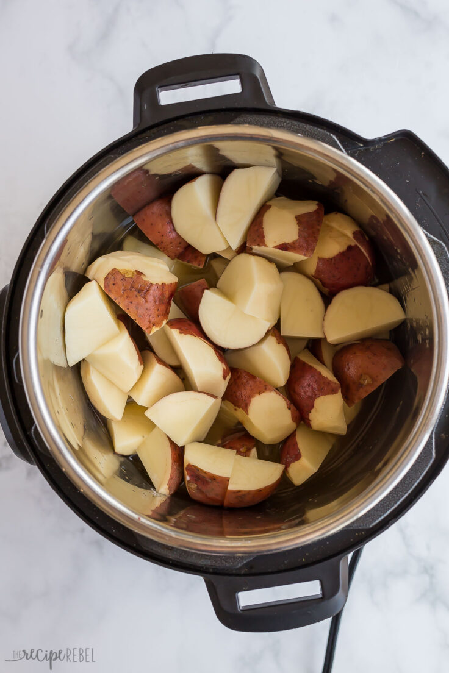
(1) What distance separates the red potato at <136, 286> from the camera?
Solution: 0.44 meters
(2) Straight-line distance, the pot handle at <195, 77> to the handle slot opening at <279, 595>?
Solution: 0.34 meters
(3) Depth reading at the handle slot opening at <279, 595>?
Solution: 0.53 meters
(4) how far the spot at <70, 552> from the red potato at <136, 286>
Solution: 0.20 meters
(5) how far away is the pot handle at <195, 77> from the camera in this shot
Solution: 0.42 meters
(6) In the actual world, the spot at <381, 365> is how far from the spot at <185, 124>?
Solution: 0.18 meters
